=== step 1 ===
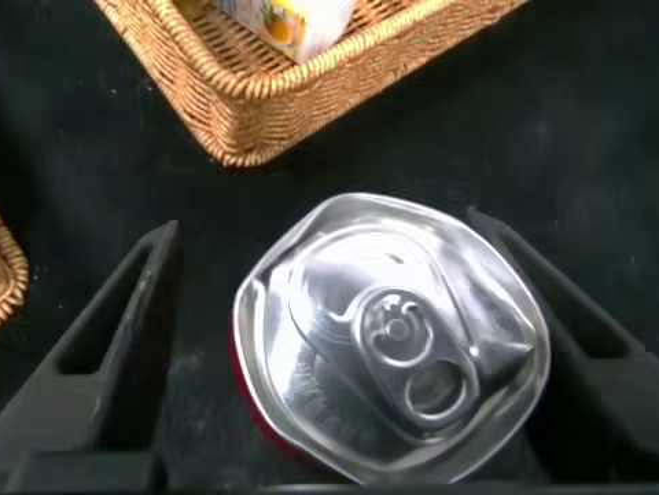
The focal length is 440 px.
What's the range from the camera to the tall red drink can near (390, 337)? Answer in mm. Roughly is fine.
Roughly 77 mm from the viewpoint.
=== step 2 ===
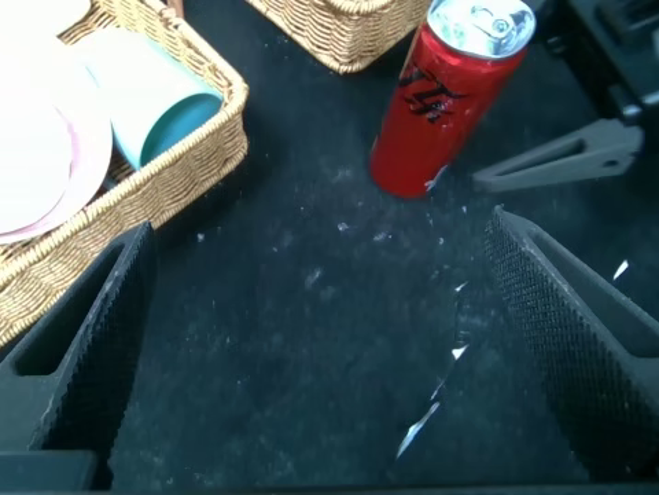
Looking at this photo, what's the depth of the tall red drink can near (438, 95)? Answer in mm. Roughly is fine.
Approximately 258 mm.
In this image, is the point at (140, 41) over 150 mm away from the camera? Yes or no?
Yes
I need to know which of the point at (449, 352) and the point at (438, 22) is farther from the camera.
Looks like the point at (449, 352).
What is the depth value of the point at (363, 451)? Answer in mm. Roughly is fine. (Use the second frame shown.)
That's 287 mm.
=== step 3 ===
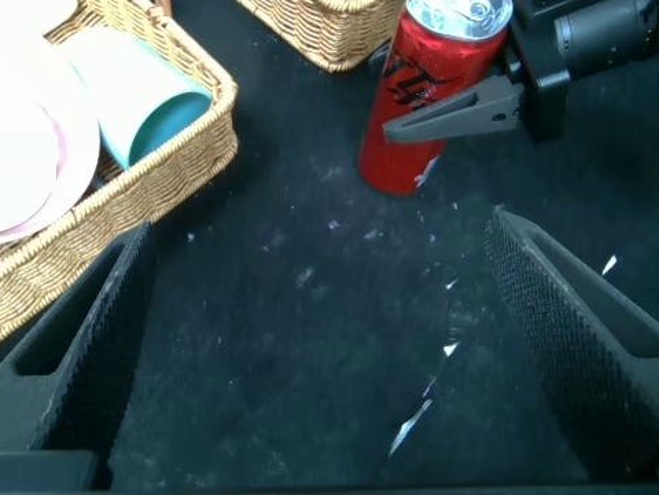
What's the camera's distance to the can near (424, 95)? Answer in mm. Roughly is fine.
Estimated at 267 mm.
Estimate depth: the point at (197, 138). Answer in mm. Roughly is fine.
Approximately 291 mm.
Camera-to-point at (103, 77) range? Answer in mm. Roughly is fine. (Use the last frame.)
Maybe 275 mm.
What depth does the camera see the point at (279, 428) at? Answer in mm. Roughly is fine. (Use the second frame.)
Approximately 284 mm.
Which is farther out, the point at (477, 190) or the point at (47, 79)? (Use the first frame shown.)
The point at (477, 190) is further away.
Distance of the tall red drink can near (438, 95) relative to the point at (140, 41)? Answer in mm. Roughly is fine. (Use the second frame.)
It comes to 204 mm.
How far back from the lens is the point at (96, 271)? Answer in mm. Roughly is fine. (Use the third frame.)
Somewhere near 89 mm.
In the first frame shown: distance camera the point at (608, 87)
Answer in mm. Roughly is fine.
Roughly 334 mm.
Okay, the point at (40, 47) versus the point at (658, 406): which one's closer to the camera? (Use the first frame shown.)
The point at (658, 406) is nearer.
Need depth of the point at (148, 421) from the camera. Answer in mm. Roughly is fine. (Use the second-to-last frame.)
I'd say 273 mm.
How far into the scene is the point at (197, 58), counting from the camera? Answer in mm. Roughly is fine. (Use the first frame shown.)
It's about 174 mm away.
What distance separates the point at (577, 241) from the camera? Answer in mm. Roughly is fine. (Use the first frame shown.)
Depth: 288 mm.
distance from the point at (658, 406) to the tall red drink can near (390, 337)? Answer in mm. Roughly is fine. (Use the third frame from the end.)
They're about 41 mm apart.
